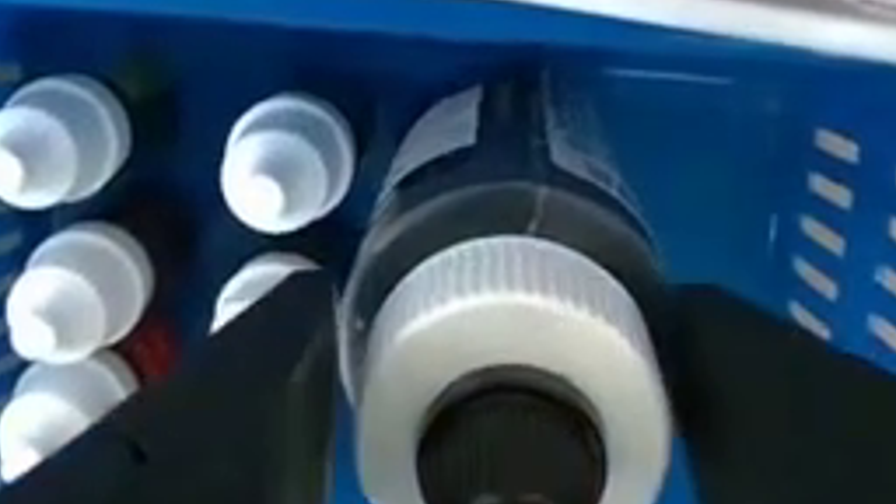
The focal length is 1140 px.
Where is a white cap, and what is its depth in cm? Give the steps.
Position in the image: (54, 138)
Endpoints: (38, 83), (64, 199)
Span in pixels = √((64 − 38)² + (199 − 83)²) = 119 px
Physical span ≈ 1.6 cm
Distance from the camera = focal length × physical span ÷ span in pixels = 1140 × 1.6 ÷ 119 = 15.3 cm
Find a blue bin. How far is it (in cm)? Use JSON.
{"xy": [848, 183], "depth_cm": 16.3}
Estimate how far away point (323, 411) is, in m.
0.092
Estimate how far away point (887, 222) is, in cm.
15.4
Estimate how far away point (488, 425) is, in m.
0.090
